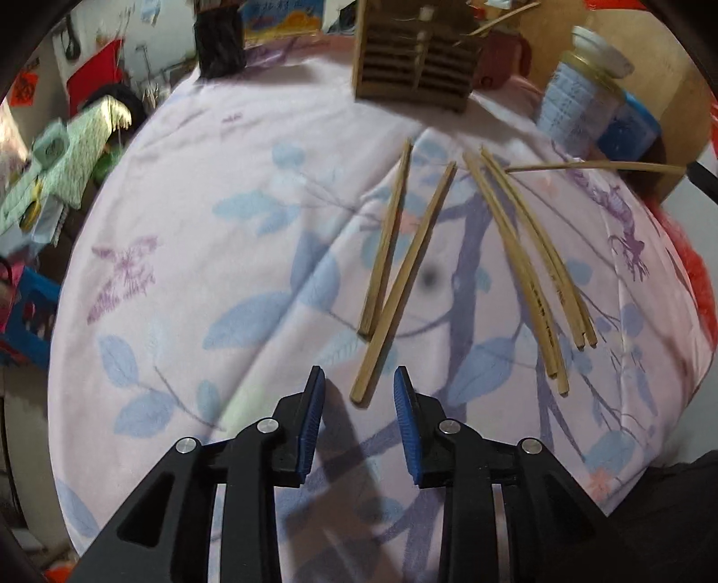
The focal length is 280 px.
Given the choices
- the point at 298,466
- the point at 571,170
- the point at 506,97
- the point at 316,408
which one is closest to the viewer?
the point at 298,466

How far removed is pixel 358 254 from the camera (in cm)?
16.1

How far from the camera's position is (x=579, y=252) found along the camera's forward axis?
0.643 feet

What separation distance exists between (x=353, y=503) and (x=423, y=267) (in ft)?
0.445

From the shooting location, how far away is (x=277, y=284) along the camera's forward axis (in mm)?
147

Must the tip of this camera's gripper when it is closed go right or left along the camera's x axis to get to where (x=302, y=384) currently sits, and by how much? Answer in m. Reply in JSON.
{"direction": "left", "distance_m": 0.027}

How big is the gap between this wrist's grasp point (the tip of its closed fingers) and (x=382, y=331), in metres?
0.027

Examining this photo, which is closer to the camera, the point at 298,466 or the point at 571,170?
the point at 298,466

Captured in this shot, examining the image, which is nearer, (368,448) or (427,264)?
(368,448)

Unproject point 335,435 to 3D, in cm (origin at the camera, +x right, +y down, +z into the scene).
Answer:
(-1.2, 6.0, 11.8)

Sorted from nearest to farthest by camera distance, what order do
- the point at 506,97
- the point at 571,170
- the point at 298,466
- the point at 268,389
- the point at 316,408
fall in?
the point at 298,466, the point at 316,408, the point at 268,389, the point at 571,170, the point at 506,97

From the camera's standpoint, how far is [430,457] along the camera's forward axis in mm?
66

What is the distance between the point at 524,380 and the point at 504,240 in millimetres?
104

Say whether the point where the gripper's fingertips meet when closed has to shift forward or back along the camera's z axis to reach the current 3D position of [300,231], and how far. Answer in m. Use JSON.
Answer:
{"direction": "forward", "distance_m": 0.033}

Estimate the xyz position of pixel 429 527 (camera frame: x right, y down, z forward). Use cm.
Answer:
(3.4, 10.8, 9.9)

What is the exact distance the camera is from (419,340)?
143mm

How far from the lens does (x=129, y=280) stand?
5.28 inches

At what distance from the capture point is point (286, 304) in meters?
0.143

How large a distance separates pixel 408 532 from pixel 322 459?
5.7 cm

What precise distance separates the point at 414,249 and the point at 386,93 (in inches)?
8.83

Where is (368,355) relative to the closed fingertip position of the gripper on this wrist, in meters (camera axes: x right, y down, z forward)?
(0.004, -0.010, 0.005)

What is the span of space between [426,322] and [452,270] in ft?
0.138

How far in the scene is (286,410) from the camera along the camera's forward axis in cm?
9.0

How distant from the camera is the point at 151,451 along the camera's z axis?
97 millimetres

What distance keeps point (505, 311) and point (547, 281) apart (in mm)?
56

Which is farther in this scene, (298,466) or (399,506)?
(399,506)

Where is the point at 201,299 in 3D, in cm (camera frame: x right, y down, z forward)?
(-8.9, -0.3, 13.7)
